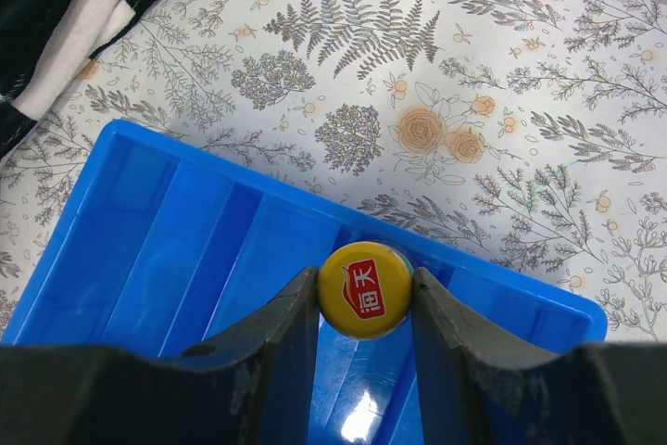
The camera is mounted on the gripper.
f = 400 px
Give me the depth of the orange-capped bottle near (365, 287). 13.3 cm
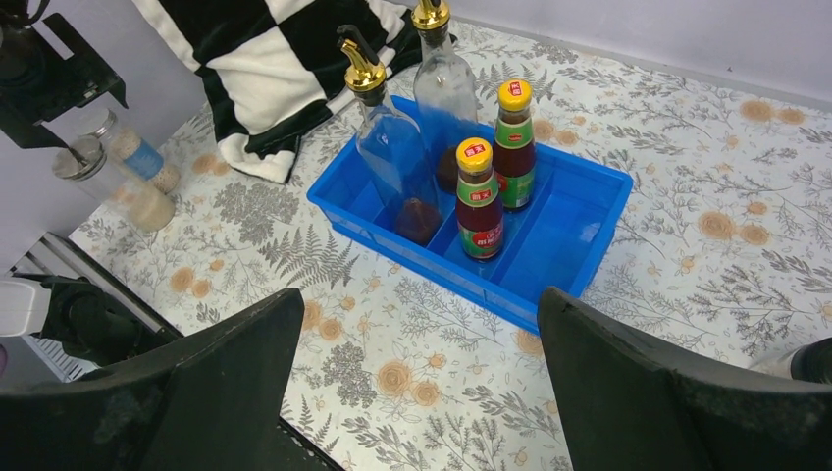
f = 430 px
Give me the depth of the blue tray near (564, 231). 54.3 cm
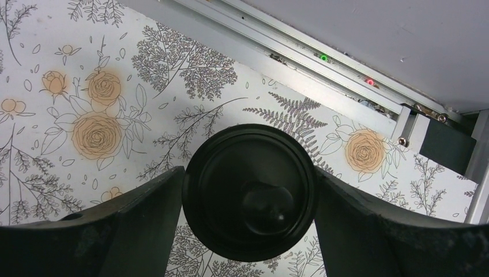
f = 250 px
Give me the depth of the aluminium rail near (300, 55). 25.6 cm
